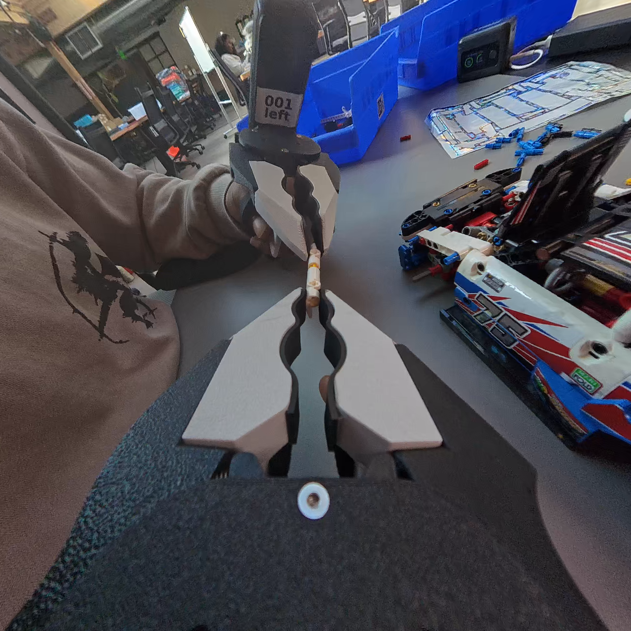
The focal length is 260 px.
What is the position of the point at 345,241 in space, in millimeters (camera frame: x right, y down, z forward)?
(34, -83, 297)

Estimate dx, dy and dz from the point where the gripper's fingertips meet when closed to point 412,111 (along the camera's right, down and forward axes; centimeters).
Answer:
(17.4, -34.9, 31.9)

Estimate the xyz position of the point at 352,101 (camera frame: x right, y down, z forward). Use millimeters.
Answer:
(50, -288, 357)

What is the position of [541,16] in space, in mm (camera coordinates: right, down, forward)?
(392, -519, 459)

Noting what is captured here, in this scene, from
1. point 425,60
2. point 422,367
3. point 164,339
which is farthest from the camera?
point 425,60

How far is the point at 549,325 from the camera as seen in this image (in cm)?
12.0

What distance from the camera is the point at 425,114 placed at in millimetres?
445

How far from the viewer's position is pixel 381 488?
51 mm

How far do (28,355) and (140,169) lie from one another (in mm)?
274

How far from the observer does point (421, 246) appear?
0.224m

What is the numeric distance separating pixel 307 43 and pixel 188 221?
201mm

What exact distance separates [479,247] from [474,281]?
0.023 m

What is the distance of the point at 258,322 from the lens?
4.13 inches

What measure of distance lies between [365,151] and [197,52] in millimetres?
4933

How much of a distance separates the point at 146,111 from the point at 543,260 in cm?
488.6

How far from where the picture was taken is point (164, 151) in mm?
3872

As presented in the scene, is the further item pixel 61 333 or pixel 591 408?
pixel 61 333

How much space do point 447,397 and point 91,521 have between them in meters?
0.085

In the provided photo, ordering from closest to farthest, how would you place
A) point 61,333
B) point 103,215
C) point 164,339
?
point 61,333
point 164,339
point 103,215

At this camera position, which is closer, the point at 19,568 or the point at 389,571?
the point at 389,571

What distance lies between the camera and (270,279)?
303 millimetres

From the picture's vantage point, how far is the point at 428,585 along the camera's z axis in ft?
0.132

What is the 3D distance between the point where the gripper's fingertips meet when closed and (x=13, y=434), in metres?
0.194

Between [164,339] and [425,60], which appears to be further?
[425,60]

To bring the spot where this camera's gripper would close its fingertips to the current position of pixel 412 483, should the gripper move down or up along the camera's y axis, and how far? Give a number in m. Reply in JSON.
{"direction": "down", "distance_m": 0.048}

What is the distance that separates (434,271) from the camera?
0.199 m

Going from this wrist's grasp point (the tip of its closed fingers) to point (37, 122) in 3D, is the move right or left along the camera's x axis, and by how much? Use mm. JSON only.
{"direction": "left", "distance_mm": 550}
